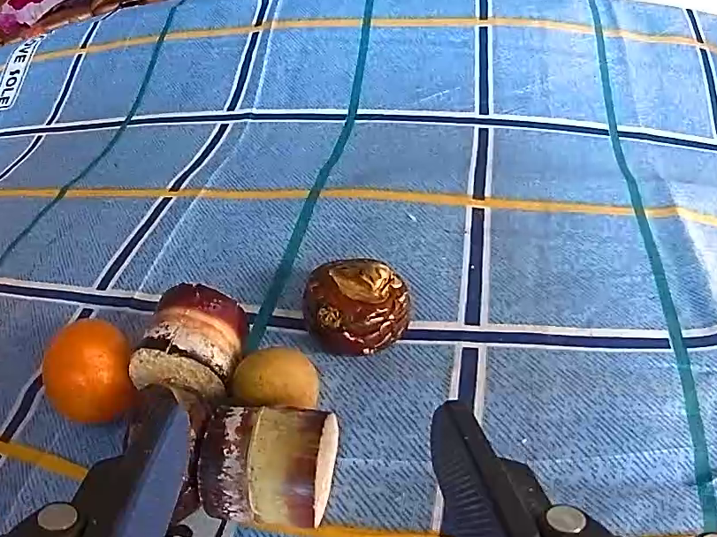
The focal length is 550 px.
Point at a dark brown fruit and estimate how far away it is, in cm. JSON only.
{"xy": [356, 306], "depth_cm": 17.8}
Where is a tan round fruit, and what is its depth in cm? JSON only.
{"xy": [277, 376], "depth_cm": 15.7}
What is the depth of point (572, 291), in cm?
19.2
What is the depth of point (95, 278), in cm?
23.7
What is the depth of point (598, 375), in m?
0.161
